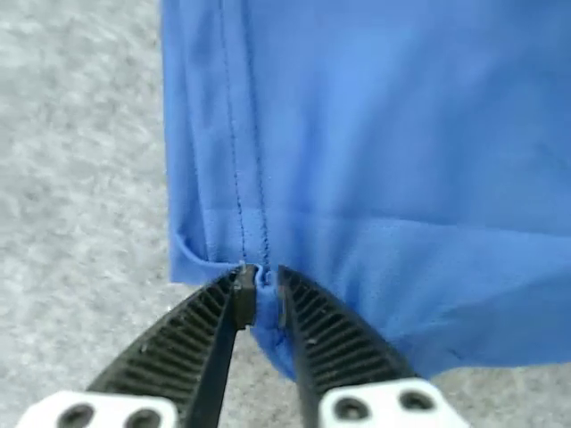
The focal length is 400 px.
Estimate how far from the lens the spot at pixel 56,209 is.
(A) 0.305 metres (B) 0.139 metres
(B)
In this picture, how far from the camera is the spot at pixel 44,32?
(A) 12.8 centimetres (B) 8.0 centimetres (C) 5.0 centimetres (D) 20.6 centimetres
(A)
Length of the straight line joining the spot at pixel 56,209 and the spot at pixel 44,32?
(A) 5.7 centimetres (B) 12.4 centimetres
(A)
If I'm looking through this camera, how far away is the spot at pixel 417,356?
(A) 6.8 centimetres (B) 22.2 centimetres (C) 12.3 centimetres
(C)
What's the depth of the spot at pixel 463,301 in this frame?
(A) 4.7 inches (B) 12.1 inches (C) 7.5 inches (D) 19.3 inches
(A)
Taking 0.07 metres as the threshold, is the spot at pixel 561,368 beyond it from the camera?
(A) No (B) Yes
(B)
